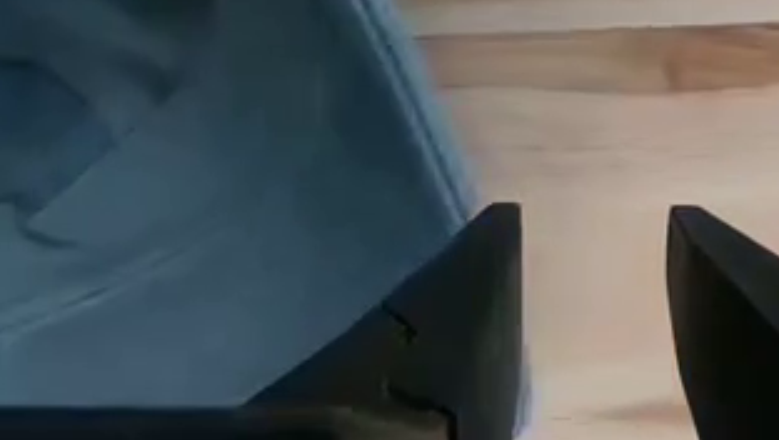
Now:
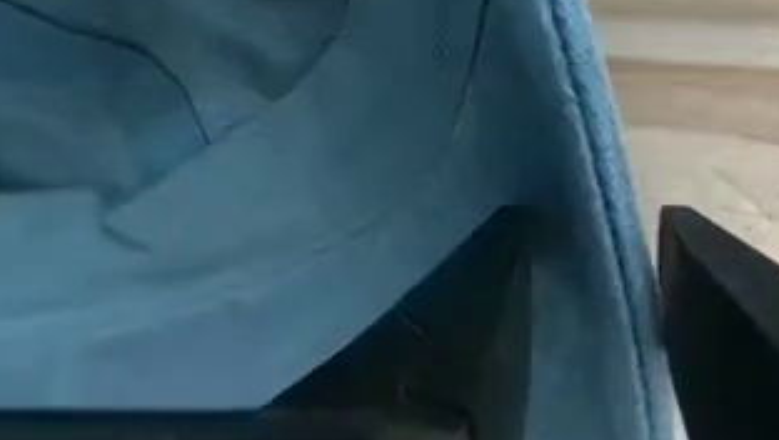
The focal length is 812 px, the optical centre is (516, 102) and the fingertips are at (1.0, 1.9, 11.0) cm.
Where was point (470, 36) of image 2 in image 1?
[309, 28]
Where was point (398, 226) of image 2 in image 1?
[274, 197]
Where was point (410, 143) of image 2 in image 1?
[275, 128]
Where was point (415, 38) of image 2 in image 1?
[263, 34]
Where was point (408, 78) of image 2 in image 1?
[261, 67]
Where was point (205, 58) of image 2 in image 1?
[102, 72]
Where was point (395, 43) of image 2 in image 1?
[248, 40]
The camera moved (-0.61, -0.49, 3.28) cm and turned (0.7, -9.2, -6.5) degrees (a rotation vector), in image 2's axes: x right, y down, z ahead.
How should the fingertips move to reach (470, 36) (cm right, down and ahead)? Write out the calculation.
In image 1: (309, 28)
Lens distortion: small, but there's too little parallax to triangulate reliably
Depth: about 10.6 cm
Right of the camera = (x - centre x) * depth / focal length = (470 - 516) * 10.6 / 812 = -0.6 cm
Down from the camera = (y - centre y) * depth / focal length = (36 - 102) * 10.6 / 812 = -0.9 cm
Offset = (right, down, depth) - fingertips = (-0.6, -0.9, 10.6) - (1.0, 1.9, 11.0) = (-1.6, -2.8, -0.4) cm
Would the fingertips close on that exact spot? no
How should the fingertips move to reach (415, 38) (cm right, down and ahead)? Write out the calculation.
In image 1: (263, 34)
Lens distortion: small
Without the rotation = (263, 34) rotated by (-0.7, 9.2, 6.5) degrees = (409, 26)
Shift in y = 26 - 38 = -12 px
Pixels from centre = 26 - 102 = -76 px
Depth = (focal length * move down - pixels from centre * move ahead) / shift = (812 * (-0.49) - (-76) * 3.28) / (-12) = (-397.88 - (-249.28)) / (-12) = -148.6 / (-12) = 12.4 cm
Right of the camera = (x - centre x) * depth / focal length = (415 - 516) * 12.4 / 812 = -1.5 cm
Down from the camera = (y - centre y) * depth / focal length = (38 - 102) * 12.4 / 812 = -1.0 cm
Offset = (right, down, depth) - fingertips = (-1.5, -1.0, 12.4) - (1.0, 1.9, 11.0) = (-2.5, -2.9, 1.4) cm
Would the fingertips close on that exact spot? no
